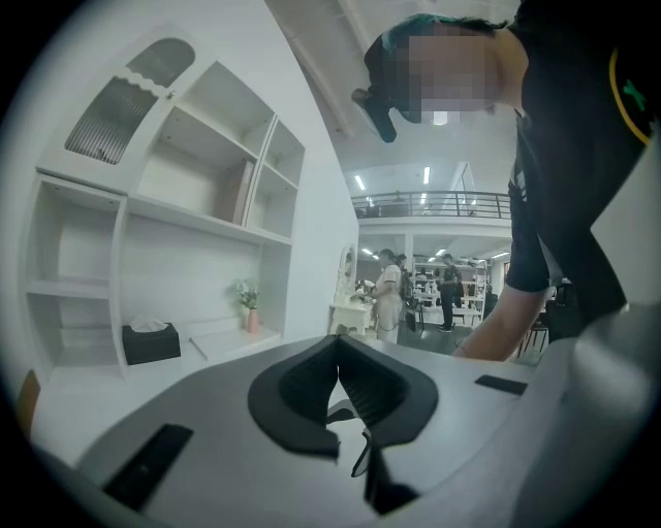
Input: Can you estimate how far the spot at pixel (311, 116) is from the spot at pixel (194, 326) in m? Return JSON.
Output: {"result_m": 2.06}
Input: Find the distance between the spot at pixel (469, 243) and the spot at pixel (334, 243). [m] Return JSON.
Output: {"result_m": 4.65}
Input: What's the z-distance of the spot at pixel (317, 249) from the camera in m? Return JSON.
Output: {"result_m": 1.58}
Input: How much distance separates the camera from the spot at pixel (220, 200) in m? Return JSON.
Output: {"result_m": 0.59}
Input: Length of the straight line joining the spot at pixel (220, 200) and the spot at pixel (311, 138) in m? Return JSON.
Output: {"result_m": 1.29}
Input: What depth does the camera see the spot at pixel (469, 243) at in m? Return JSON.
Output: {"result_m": 3.92}
